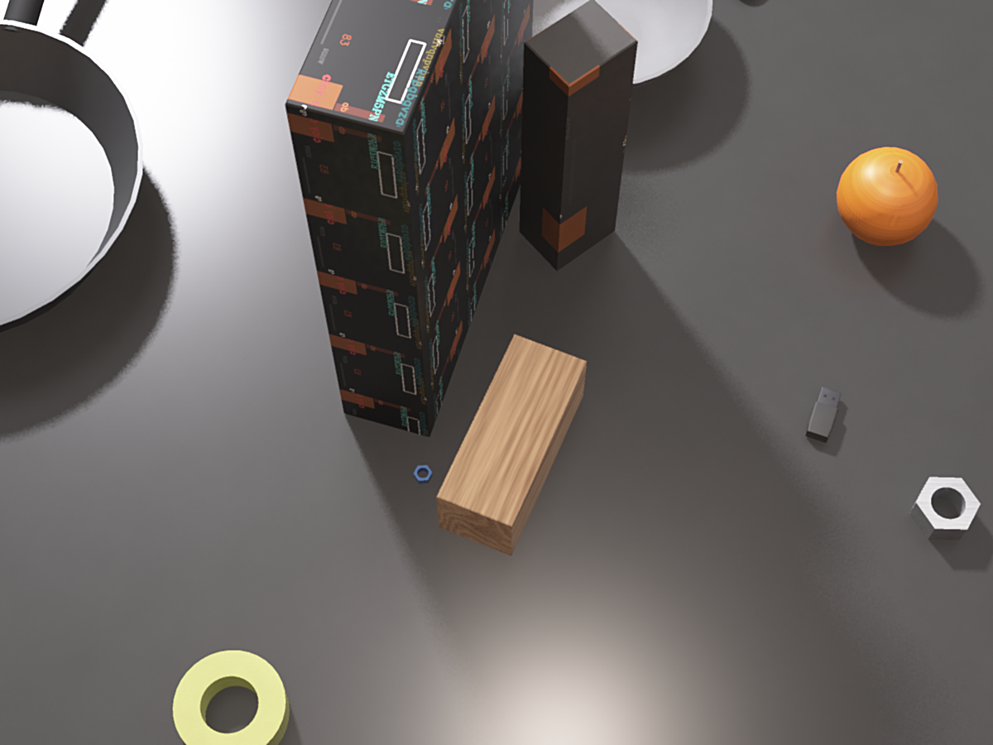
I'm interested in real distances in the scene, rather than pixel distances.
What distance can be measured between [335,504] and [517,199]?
24.0 centimetres

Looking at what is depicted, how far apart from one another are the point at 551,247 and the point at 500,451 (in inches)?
6.16

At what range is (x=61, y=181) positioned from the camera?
1052mm

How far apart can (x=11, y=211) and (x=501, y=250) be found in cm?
31.7

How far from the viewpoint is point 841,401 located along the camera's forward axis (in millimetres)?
984

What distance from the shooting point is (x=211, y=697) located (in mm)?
898

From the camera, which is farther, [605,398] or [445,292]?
[605,398]

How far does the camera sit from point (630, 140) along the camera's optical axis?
1073 mm

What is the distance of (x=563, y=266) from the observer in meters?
1.026

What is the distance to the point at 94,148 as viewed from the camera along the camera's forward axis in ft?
3.492

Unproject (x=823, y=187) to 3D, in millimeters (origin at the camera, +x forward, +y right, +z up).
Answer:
(1055, 214, 121)

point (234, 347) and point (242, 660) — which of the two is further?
point (234, 347)

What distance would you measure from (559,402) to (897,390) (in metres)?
0.216

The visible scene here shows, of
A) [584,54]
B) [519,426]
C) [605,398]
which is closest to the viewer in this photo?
[584,54]

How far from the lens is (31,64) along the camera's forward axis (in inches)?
42.18

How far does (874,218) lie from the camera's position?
0.995 meters

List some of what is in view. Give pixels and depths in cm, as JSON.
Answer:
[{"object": "nut", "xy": [420, 469], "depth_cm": 96.0}, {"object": "block", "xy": [511, 444], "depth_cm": 91.9}]

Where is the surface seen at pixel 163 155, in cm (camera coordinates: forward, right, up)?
(106.7, -22.0, 14.3)
